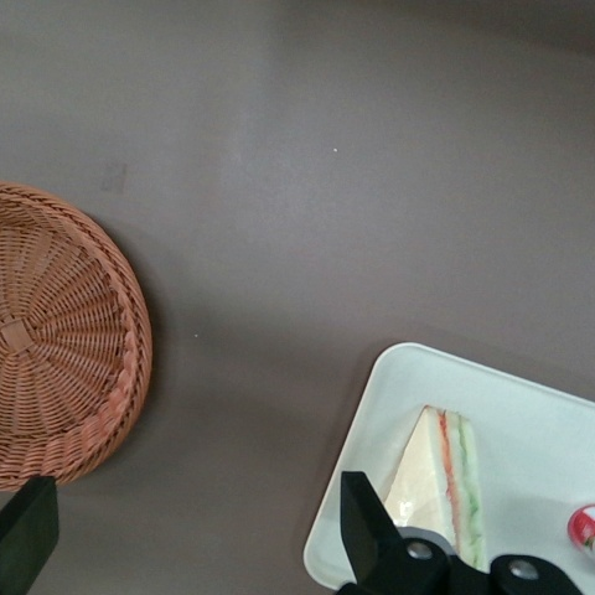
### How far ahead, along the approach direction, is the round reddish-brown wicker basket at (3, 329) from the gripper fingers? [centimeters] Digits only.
32.1

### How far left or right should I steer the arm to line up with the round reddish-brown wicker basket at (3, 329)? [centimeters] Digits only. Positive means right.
-21.7

